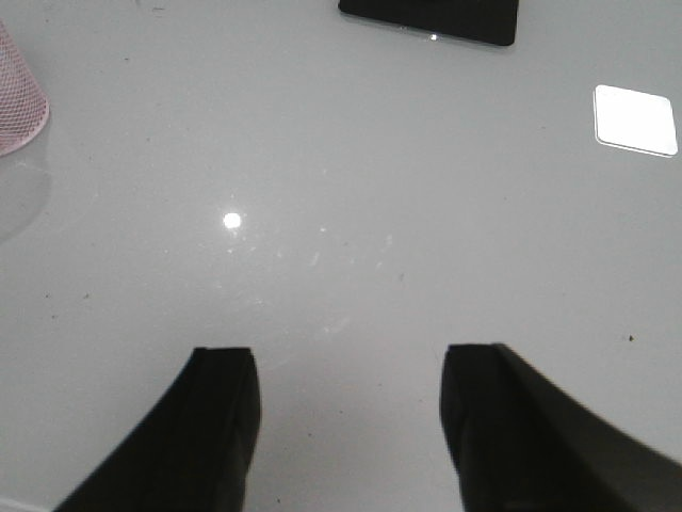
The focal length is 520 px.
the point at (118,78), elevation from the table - 0.0 cm
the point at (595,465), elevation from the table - 23.6 cm
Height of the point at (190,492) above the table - 22.9 cm
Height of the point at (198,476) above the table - 22.7 cm
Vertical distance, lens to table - 31.0 cm
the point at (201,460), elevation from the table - 22.5 cm
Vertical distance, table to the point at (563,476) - 23.1 cm
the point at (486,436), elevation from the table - 22.0 cm
